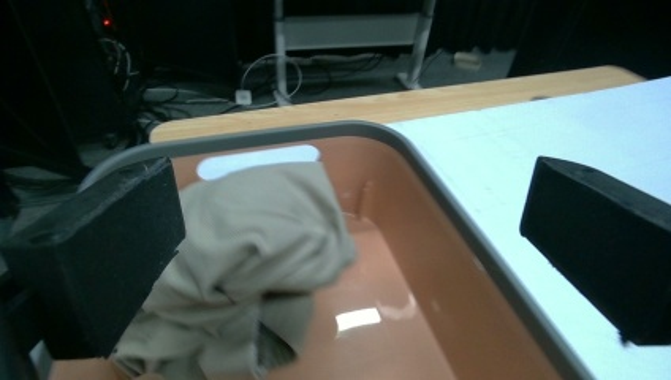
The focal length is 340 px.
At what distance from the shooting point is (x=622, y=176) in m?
0.368

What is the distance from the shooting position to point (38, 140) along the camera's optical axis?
40.83 inches

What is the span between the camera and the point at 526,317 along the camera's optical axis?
0.498 feet

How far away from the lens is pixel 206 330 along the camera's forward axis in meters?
0.167

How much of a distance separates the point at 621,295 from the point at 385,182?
19.9 cm

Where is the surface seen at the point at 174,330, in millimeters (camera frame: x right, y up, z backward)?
(-80, -69, -169)

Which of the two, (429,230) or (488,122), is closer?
(429,230)

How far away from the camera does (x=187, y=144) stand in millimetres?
216

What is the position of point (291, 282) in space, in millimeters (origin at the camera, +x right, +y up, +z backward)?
(-21, -43, -162)

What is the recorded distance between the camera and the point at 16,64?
0.909 meters

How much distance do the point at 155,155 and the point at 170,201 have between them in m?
0.152

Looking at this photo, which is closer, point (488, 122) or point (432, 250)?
point (432, 250)

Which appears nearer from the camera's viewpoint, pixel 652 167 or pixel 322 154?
pixel 322 154

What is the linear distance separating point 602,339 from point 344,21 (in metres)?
1.607

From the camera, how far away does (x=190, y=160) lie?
21.9 centimetres

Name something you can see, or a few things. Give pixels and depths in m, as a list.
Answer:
- crumpled tan cloth (253,254): 0.150 m

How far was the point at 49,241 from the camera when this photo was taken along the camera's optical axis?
0.162 ft

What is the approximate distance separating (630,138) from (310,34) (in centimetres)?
139.7
